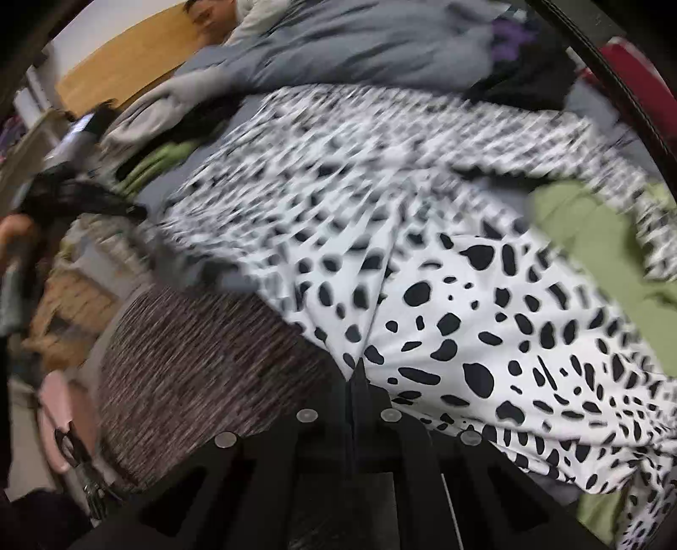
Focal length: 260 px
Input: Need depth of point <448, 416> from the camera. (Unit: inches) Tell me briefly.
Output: 5.0 inches from the camera.
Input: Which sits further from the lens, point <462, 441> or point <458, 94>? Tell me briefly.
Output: Point <458, 94> is more distant.
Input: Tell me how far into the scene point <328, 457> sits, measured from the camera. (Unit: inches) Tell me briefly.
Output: About 2.6 inches from the camera.
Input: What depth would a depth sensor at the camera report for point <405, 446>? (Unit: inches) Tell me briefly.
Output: Depth: 2.6 inches.
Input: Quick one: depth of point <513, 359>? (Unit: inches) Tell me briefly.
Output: 4.9 inches, roughly.
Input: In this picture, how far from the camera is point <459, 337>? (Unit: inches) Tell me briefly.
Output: About 5.3 inches from the camera.
